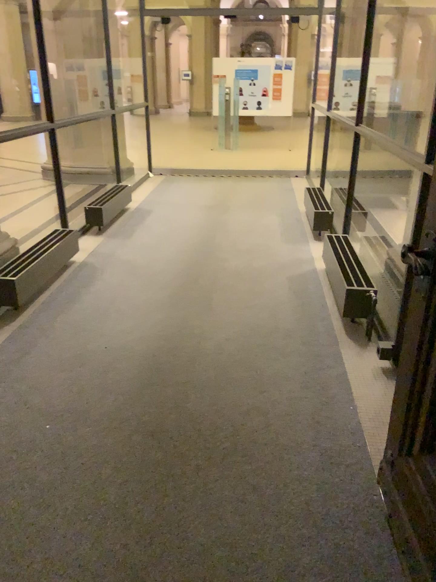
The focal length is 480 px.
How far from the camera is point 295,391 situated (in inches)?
102

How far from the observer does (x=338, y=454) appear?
2.14 m

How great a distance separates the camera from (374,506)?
1875mm

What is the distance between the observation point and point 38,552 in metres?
1.70

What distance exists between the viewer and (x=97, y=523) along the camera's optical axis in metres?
1.81

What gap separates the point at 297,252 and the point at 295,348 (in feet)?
5.63

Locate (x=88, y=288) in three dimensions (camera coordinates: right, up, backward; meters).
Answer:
(-1.02, -0.03, -3.83)

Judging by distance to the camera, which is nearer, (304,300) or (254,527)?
(254,527)

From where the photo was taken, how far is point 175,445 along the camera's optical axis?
219 cm

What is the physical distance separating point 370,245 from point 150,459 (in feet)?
10.2

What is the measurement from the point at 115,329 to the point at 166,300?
1.78ft

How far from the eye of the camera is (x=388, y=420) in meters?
1.79

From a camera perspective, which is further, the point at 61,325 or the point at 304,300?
the point at 304,300

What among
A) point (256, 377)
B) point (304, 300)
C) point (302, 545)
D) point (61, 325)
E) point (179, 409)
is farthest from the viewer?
point (304, 300)

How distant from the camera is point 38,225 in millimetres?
4703

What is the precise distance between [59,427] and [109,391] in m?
0.35

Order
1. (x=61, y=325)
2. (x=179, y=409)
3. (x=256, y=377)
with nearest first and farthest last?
1. (x=179, y=409)
2. (x=256, y=377)
3. (x=61, y=325)

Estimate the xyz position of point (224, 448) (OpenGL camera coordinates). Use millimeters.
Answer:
(35, -737, -2180)

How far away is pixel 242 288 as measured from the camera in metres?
3.81

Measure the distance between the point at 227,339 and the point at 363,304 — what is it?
0.92m

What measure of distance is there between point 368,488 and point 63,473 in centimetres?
126

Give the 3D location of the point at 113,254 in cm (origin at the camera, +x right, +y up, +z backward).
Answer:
(-97, 28, -452)
